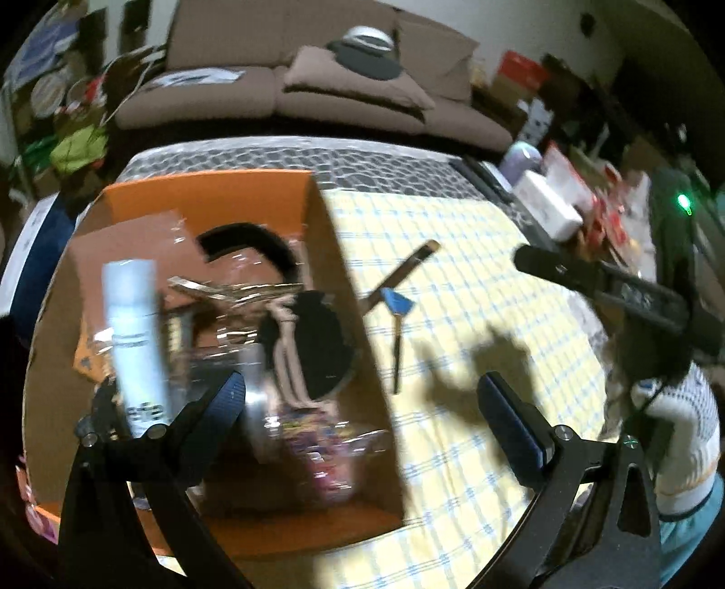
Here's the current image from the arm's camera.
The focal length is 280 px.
Query: In this photo, does the pale tube at (134, 335) lie less than 200 mm from the point the shot was taken from?
a: Yes
b: No
Result: a: Yes
Query: Which is closer to the camera if you compare the blue-tipped brush at (397, 308) and the surface at (245, 490)?
a: the surface at (245, 490)
b: the blue-tipped brush at (397, 308)
Result: a: the surface at (245, 490)
Query: Order the surface at (496, 396) and the surface at (501, 225) by distance to the camera: which is closest?
a: the surface at (496, 396)
b: the surface at (501, 225)
Result: a: the surface at (496, 396)
Query: what is distance of the surface at (266, 210) to the camera
a: 173 mm
b: 494 mm
c: 834 mm
d: 292 mm
Result: d: 292 mm
Query: What distance is there between the blue-tipped brush at (397, 308) and the pale tube at (134, 335)?
a: 183 mm
b: 258 mm
Result: b: 258 mm
